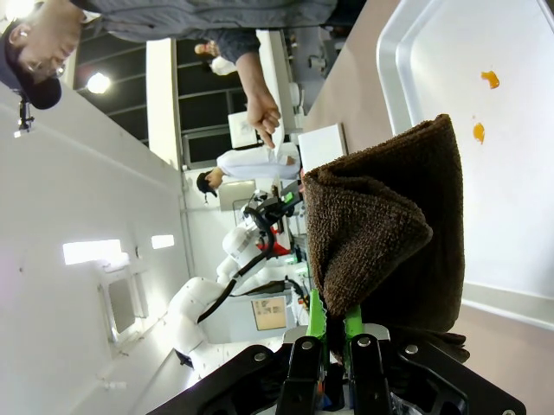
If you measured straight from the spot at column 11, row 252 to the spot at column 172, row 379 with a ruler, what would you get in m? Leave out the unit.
2.82
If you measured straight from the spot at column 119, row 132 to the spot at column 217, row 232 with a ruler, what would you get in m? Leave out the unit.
2.98
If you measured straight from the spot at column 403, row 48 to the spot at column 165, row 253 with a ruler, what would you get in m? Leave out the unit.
4.65
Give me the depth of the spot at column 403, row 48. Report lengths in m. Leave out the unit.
0.36
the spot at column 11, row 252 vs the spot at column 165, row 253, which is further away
spot at column 165, row 253
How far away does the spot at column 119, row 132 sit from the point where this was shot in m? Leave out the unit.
3.48
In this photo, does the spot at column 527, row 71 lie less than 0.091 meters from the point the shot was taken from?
no
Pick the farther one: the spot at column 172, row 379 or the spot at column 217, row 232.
spot at column 217, row 232
